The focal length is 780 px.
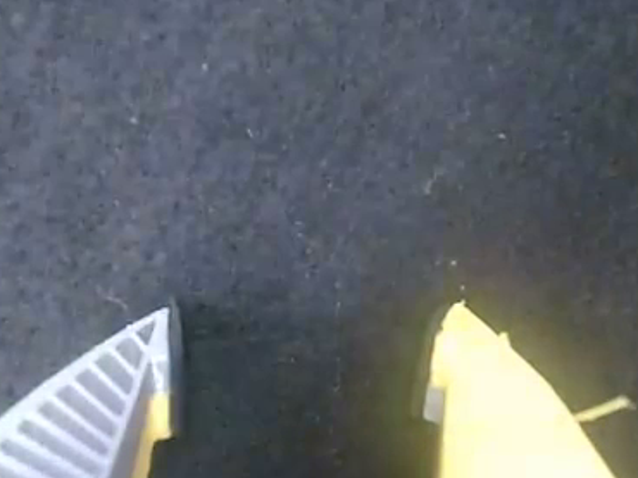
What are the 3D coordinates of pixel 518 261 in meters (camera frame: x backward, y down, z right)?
(-0.133, 0.004, 0.033)

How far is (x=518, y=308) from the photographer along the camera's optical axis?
5.31 inches

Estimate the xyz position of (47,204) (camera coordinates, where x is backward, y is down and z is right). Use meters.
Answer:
(-0.120, -0.005, -0.042)

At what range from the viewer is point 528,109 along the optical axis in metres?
0.129

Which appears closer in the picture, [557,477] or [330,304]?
[557,477]

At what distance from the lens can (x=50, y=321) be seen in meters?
0.123

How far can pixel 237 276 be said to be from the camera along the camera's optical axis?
0.126 m

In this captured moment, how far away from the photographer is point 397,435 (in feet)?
0.445

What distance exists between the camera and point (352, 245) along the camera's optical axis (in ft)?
0.422

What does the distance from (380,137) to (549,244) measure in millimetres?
34

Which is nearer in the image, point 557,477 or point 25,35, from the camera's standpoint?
point 557,477

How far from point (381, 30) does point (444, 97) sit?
0.015 m

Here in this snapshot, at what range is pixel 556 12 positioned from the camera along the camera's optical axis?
0.417ft

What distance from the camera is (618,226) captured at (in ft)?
0.442

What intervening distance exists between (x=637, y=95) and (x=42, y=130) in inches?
3.74

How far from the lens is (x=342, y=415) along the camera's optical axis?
5.26 inches

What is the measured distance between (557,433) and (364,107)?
0.056 meters

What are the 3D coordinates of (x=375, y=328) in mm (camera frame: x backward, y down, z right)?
(-132, 15, 9)

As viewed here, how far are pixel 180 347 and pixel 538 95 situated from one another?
70 millimetres

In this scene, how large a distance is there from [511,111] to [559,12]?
0.017 metres
